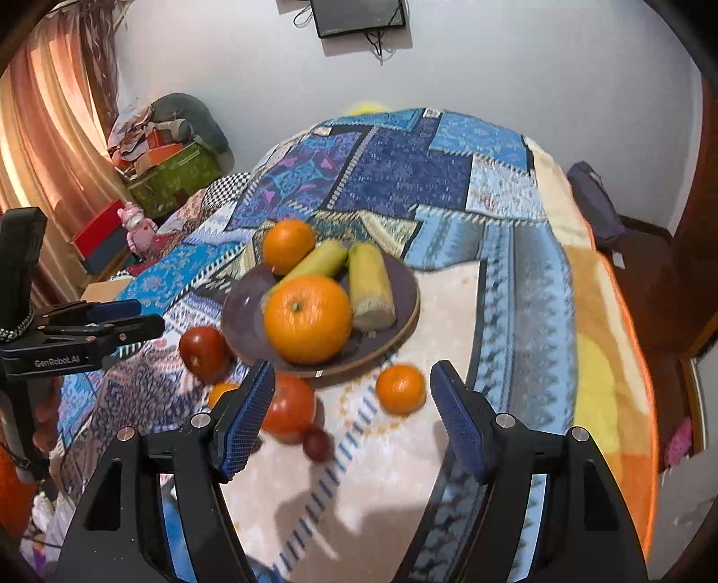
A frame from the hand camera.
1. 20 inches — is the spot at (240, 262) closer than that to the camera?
yes
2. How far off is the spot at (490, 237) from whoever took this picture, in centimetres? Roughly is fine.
31 centimetres
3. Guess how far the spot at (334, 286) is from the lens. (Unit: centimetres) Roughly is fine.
20 centimetres
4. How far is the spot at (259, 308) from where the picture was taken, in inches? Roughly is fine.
11 inches
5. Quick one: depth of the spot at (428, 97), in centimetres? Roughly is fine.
101 centimetres
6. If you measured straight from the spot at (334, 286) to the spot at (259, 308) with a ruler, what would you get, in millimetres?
109 millimetres
